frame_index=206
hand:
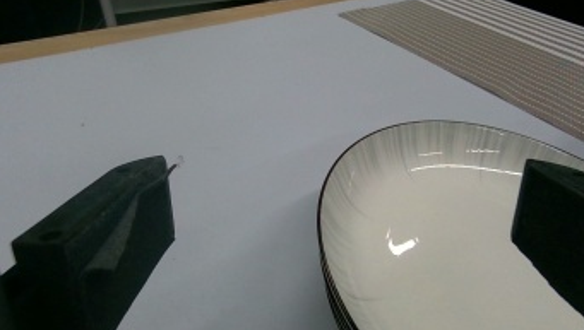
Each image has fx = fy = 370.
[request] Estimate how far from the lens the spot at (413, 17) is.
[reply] 492 mm
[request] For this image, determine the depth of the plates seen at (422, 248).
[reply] 203 mm
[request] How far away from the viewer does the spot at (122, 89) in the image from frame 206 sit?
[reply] 328 mm
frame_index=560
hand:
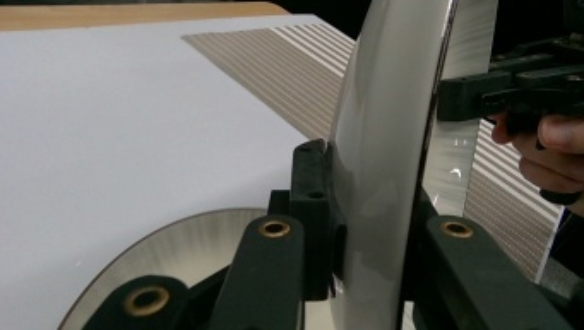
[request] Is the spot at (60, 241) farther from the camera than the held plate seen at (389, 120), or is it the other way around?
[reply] the spot at (60, 241)
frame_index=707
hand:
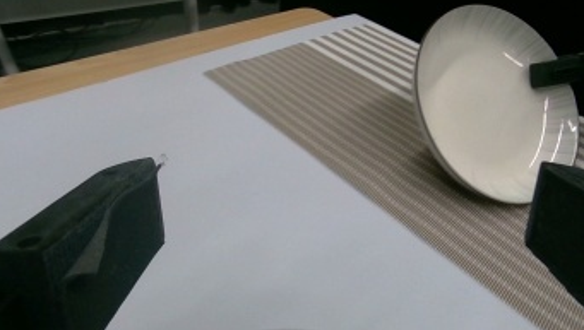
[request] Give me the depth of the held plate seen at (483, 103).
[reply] 333 mm
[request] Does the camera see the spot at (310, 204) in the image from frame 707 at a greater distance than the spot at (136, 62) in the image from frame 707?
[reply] no
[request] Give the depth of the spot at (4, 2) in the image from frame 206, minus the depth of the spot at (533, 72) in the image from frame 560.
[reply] 1120 mm
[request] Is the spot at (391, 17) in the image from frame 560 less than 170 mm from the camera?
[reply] yes
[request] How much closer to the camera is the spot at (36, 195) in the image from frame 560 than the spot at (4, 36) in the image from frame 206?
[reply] 1131 mm
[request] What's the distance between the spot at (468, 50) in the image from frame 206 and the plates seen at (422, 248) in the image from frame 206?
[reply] 313 mm
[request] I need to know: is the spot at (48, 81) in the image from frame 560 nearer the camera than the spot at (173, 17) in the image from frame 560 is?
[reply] yes
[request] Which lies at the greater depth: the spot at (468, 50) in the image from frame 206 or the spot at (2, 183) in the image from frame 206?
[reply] the spot at (468, 50) in the image from frame 206
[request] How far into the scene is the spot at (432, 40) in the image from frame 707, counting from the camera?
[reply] 315 mm
